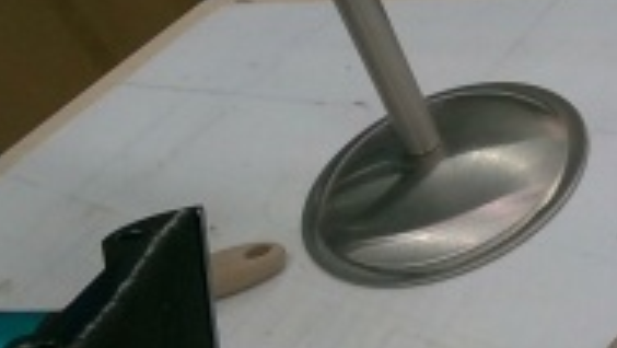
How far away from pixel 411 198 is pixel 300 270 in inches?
2.53

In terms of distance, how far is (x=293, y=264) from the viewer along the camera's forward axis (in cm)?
35.0

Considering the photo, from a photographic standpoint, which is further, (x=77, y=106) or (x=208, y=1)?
(x=208, y=1)

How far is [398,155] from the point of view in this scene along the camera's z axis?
0.355m

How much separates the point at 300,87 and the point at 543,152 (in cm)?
22.7

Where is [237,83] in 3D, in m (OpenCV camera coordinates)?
(-0.051, -0.068, 0.562)

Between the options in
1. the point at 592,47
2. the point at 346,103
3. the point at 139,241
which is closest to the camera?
the point at 139,241

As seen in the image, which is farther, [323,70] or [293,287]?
[323,70]

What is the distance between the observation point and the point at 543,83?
37.2 centimetres

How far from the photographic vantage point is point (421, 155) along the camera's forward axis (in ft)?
1.118

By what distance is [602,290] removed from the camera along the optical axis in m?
0.250

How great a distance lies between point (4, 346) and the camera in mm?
71

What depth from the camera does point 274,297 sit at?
337 millimetres

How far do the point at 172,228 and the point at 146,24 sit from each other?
2.225 meters

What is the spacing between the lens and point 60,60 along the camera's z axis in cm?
209.9

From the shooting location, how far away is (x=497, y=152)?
325 millimetres

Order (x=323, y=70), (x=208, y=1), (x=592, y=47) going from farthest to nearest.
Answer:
(x=208, y=1) → (x=323, y=70) → (x=592, y=47)

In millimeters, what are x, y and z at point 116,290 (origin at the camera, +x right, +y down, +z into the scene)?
(-20, 12, 78)

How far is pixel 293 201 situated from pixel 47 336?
12.75 inches

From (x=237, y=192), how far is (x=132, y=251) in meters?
0.346

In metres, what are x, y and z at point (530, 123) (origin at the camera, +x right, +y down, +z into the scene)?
(0.107, -0.025, 0.336)

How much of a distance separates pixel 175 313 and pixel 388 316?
211 mm

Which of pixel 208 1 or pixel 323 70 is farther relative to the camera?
pixel 208 1
